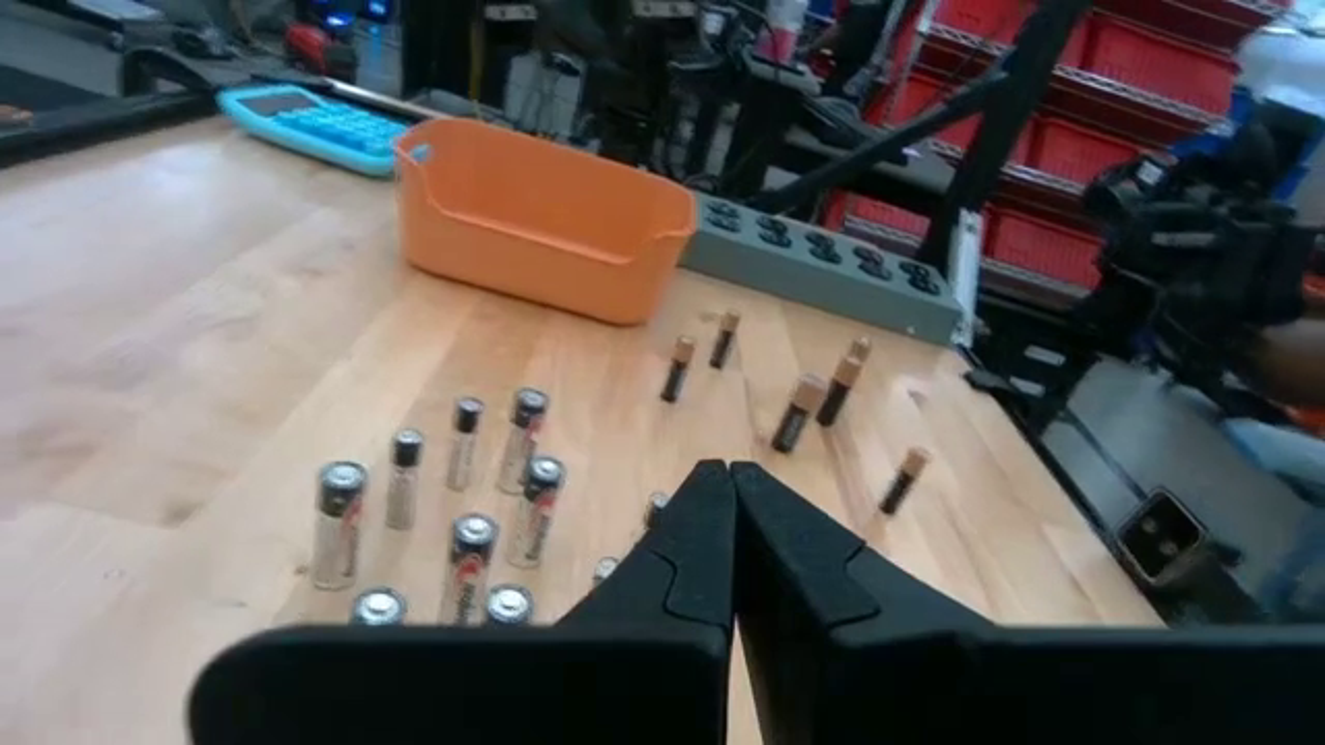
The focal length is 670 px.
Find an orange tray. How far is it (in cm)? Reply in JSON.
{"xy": [526, 199], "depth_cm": 54.9}
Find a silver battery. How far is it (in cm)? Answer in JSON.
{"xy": [531, 400], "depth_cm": 28.8}
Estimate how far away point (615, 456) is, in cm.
35.4
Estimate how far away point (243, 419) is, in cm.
29.6
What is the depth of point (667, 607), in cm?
6.2
